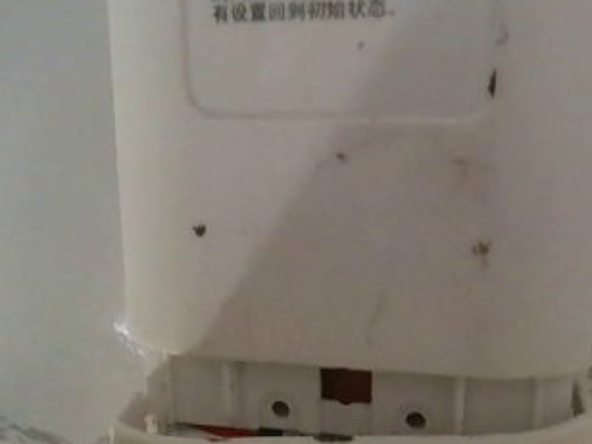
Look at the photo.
(1) Give me the depth of pixel (345, 320).
A: 1 centimetre
B: 8 centimetres
C: 4 centimetres
D: 2 centimetres
Solution: B
(2) Tell me by how much pixel (91, 306) is farther from the camera than pixel (550, 14).
A: 2 centimetres
B: 4 centimetres
Solution: B
(3) Estimate how far from the lens pixel (281, 391) is.
A: 22 centimetres
B: 13 centimetres
C: 8 centimetres
D: 5 centimetres
Solution: C
